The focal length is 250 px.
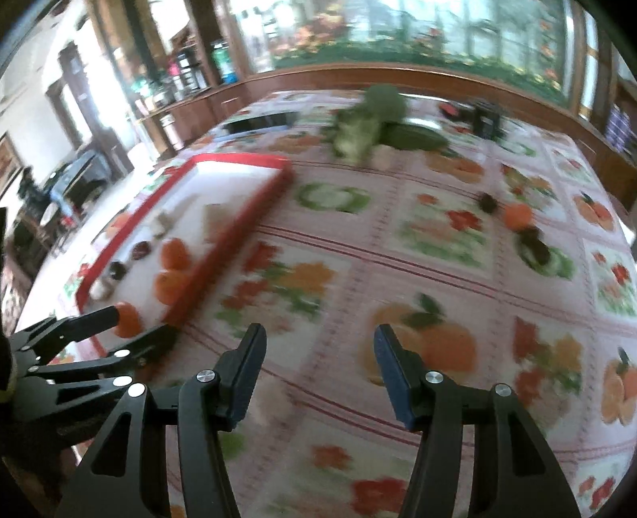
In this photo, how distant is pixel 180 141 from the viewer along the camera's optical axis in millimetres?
1207

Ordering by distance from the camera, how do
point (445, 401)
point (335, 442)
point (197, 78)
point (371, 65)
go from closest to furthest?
point (445, 401), point (335, 442), point (371, 65), point (197, 78)

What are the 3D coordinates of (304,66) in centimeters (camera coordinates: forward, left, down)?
(98.0, 6.8, -99.0)

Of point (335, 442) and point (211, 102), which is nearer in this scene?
point (335, 442)

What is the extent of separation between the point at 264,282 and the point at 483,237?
0.675 ft

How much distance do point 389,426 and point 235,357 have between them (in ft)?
0.357

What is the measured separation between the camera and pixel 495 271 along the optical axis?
17.3cm

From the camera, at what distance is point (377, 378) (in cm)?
14.5

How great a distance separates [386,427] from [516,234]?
215 millimetres

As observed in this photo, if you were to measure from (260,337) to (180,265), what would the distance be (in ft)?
0.513

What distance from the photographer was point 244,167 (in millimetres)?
315

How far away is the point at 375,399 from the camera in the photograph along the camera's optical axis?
0.137m

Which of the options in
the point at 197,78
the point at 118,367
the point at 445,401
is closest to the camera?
the point at 445,401

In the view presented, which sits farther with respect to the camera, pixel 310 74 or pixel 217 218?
pixel 310 74

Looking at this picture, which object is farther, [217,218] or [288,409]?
[217,218]

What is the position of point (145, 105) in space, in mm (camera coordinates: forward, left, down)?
(1253, 1306, -1180)

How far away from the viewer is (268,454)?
4.80 inches

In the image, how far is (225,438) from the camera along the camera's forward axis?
0.427ft

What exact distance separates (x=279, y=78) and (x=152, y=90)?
1.011 meters

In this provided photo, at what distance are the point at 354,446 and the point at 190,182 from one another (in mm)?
391

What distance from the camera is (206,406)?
0.060m

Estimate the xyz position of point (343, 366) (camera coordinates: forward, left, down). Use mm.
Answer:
(154, -17, 72)

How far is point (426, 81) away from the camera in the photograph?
80.3 cm
